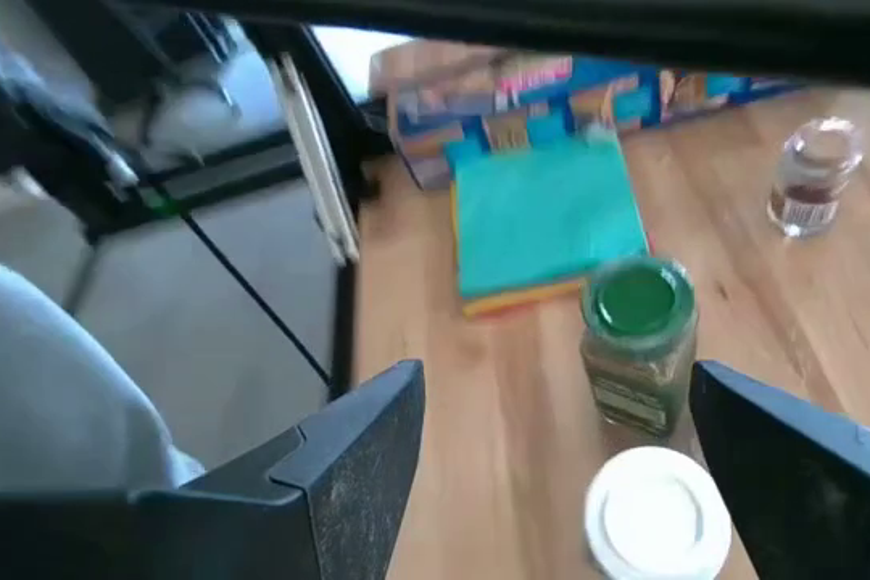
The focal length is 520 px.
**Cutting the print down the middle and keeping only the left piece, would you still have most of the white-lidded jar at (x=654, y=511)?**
No.

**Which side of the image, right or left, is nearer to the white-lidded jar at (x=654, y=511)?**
Right.

